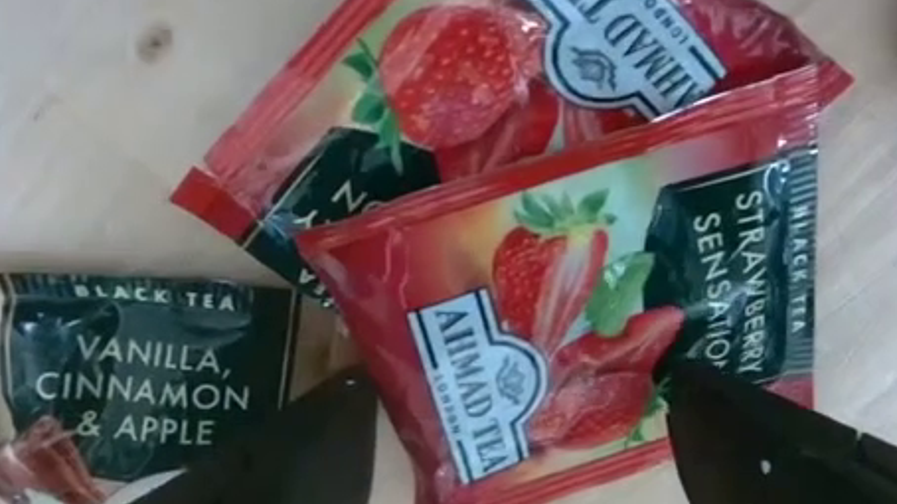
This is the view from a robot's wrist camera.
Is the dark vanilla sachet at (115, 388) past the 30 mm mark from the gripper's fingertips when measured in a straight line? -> Yes
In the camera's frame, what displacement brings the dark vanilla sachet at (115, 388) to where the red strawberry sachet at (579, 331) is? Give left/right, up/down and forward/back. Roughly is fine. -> 67 mm to the right; 8 mm up; 3 mm forward
